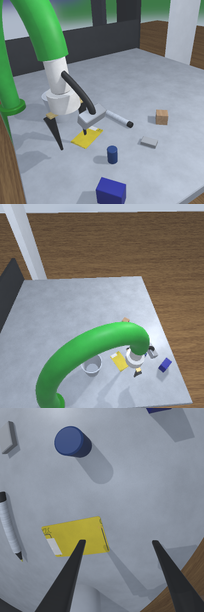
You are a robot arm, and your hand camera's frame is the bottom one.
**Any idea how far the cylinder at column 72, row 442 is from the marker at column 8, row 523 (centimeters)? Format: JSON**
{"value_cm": 15}

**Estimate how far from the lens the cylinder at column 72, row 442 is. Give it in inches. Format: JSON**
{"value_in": 3}

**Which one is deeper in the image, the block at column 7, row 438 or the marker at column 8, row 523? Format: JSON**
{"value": "marker"}

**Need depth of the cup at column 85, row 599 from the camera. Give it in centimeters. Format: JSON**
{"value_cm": 16}

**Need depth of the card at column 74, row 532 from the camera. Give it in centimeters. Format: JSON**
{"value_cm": 15}

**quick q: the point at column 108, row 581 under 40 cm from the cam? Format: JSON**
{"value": true}

